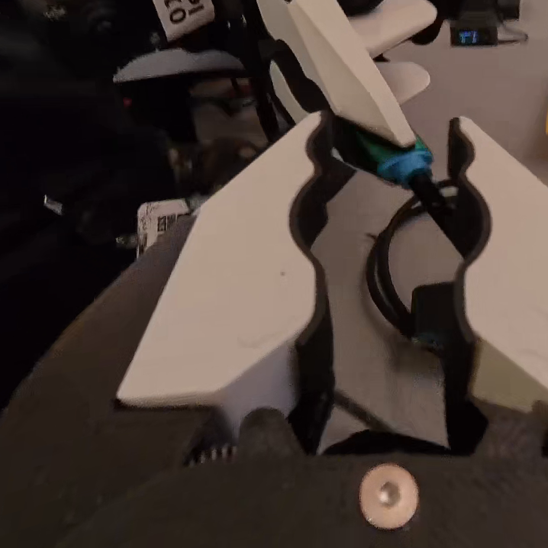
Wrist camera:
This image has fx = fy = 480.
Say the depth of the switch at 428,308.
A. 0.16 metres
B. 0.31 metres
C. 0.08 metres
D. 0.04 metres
B. 0.31 metres
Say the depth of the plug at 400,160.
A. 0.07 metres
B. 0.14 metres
B. 0.14 metres
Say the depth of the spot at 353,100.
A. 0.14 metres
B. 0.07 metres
A. 0.14 metres
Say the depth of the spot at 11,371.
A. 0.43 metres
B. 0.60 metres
A. 0.43 metres
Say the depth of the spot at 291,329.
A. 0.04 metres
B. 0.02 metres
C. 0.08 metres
C. 0.08 metres
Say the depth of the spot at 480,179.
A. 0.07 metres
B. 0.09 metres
B. 0.09 metres
